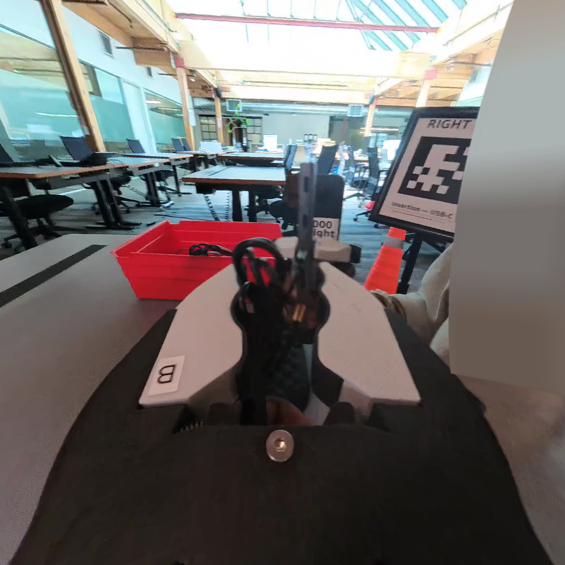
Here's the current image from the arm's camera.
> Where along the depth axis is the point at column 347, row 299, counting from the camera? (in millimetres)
106 mm
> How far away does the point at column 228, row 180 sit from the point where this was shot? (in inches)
67.4 in
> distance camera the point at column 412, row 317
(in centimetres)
34.3 cm
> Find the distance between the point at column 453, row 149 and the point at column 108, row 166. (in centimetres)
297.1 cm
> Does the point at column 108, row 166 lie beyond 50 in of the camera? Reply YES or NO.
YES
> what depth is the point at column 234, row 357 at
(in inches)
3.0 in
